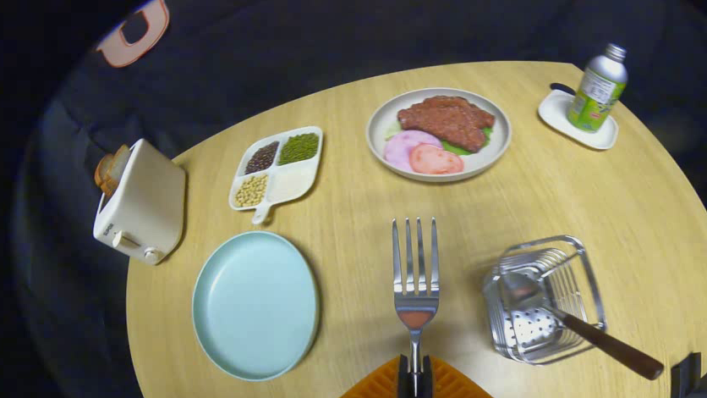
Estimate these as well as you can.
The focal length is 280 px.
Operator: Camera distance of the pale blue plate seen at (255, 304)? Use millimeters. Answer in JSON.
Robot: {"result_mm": 320}
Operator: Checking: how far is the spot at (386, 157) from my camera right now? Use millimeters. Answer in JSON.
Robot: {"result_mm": 370}
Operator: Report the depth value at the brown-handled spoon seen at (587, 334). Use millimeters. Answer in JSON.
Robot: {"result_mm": 83}
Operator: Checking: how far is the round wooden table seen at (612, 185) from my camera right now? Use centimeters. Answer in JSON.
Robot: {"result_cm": 26.2}
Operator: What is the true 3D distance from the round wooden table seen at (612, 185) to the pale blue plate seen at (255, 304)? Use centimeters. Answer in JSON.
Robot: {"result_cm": 52.3}
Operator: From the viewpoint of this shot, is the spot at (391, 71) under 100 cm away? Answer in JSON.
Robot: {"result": true}
